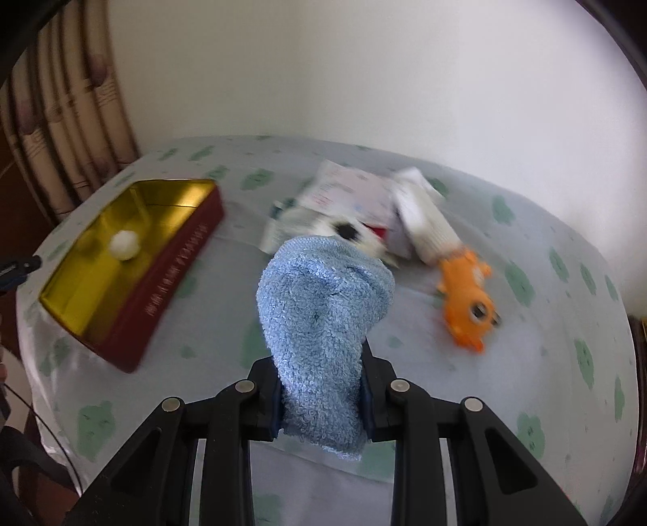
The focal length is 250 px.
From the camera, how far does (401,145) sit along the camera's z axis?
1.298ft

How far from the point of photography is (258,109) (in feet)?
1.450

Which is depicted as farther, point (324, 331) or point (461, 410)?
point (324, 331)

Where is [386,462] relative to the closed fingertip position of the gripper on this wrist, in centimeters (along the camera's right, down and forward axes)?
(4.5, 9.5, 0.4)

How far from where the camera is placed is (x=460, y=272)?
0.191 m

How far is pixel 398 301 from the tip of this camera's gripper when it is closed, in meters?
0.116

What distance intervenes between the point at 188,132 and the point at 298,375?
731 mm

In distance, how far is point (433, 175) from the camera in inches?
14.47

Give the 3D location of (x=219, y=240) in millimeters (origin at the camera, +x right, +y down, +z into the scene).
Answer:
(-119, -40, 274)

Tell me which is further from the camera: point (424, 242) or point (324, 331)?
point (424, 242)

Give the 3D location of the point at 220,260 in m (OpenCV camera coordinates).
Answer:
(-0.109, -0.015, 0.254)

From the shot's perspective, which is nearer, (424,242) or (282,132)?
(424,242)

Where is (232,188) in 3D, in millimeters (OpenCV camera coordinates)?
(-136, -130, 348)

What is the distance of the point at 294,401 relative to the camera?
81 millimetres

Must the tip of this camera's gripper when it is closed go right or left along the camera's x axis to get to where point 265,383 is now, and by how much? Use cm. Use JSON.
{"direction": "left", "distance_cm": 2.1}

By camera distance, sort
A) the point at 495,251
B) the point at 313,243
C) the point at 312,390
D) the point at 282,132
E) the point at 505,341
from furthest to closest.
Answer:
the point at 282,132, the point at 495,251, the point at 505,341, the point at 313,243, the point at 312,390

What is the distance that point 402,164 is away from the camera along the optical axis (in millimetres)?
385

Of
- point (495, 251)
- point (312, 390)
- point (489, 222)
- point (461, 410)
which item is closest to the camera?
point (461, 410)

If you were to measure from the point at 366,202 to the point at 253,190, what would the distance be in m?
0.196

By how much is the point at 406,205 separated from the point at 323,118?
329 mm

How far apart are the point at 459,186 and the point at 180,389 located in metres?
0.459

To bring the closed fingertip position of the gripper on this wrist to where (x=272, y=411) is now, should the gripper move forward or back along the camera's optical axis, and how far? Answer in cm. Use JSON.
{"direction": "back", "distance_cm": 6.1}

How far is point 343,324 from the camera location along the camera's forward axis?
0.102m

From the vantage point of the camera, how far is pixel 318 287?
115 mm

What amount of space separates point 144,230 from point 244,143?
28.8 centimetres

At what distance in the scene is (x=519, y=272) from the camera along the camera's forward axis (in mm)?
240
